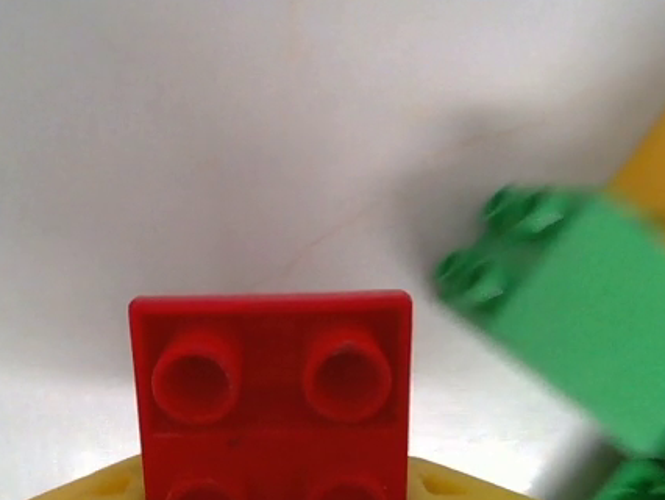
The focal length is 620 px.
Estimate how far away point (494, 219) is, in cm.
12.5
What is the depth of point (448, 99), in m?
0.128
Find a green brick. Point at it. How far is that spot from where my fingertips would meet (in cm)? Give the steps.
Where the fingertips would meet: at (280, 492), depth ≈ 9.4 cm
Green brick: at (570, 280), depth ≈ 10.2 cm
Ahead = object depth - fingertip depth = 10.2 - 9.4 = 0.8 cm
Right of the fingertips ≈ 4.8 cm
Down from the fingertips ≈ -3.2 cm
Total distance = √(ahead² + right² + down²) = √(0.8² + 4.8² + (-3.2)²) = 5.8 cm
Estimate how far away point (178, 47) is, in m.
0.126
